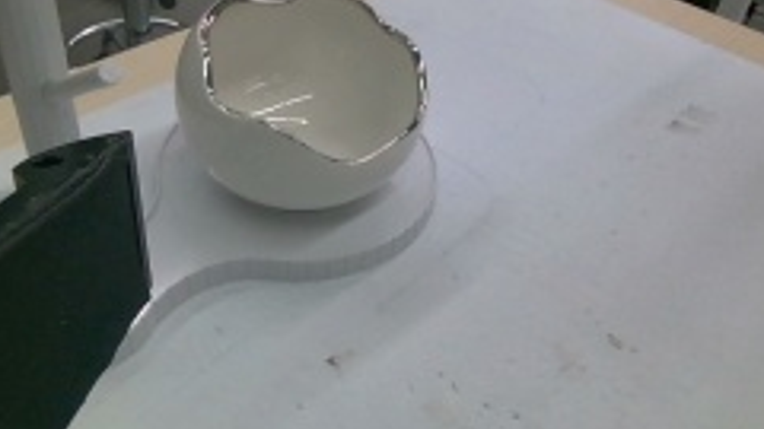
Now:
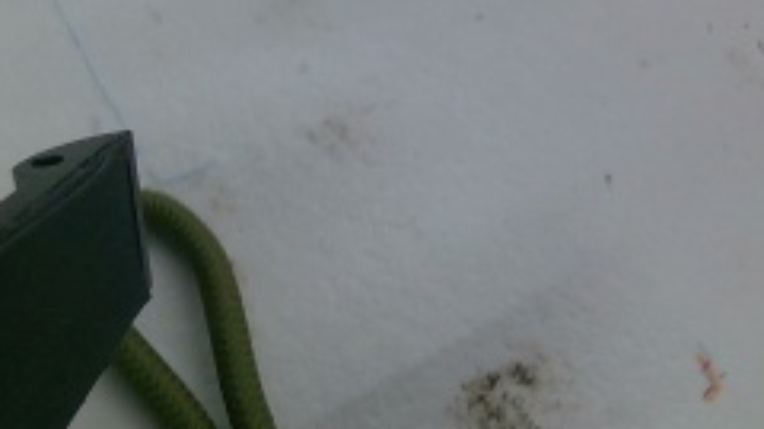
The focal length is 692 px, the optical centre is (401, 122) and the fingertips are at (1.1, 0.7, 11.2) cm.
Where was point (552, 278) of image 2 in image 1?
out of view
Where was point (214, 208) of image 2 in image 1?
out of view
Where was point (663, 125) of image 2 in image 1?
out of view
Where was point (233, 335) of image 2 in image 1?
out of view
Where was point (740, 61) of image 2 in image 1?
[436, 410]
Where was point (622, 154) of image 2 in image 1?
out of view
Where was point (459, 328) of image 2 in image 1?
out of view
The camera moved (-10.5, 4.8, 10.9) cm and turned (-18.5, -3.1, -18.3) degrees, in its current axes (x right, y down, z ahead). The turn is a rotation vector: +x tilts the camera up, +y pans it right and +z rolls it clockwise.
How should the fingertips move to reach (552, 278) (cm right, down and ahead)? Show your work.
In image 1: out of view, so can't triangulate
Estimated depth ~ 16.4 cm
Right of the camera = (x - centre x) * depth / focal length = (552 - 401) * 16.4 / 692 = 3.6 cm
Down from the camera = (y - centre y) * depth / focal length = (278 - 122) * 16.4 / 692 = 3.7 cm
Offset = (right, down, depth) - fingertips = (3.6, 3.7, 16.4) - (1.1, 0.7, 11.2) = (2.5, 3.0, 5.2) cm
Between the fingers? no
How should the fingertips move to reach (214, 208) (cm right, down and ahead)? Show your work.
In image 1: out of view, so can't triangulate
Estimated depth ~ 14.9 cm
Right of the camera = (x - centre x) * depth / focal length = (214 - 401) * 14.9 / 692 = -4.0 cm
Down from the camera = (y - centre y) * depth / focal length = (208 - 122) * 14.9 / 692 = 1.9 cm
Offset = (right, down, depth) - fingertips = (-4.0, 1.9, 14.9) - (1.1, 0.7, 11.2) = (-5.1, 1.2, 3.7) cm
Between the fingers? no
